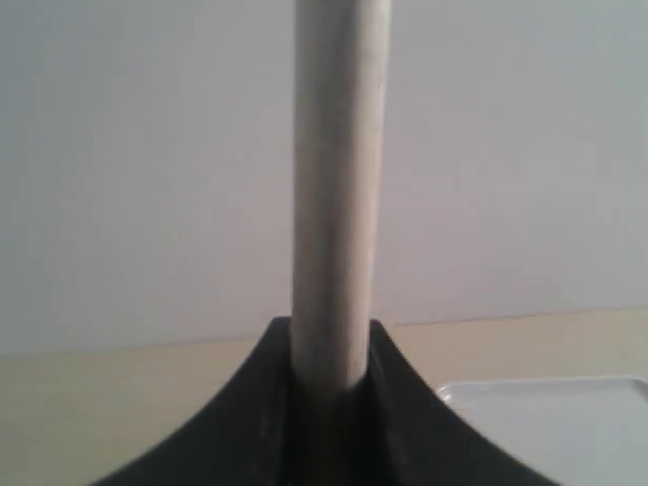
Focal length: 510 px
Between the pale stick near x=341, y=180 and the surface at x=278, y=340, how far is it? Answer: The distance is about 0.042 meters.
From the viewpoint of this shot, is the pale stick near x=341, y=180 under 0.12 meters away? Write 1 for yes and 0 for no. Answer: 1
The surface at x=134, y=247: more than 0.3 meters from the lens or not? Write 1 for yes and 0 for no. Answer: 1
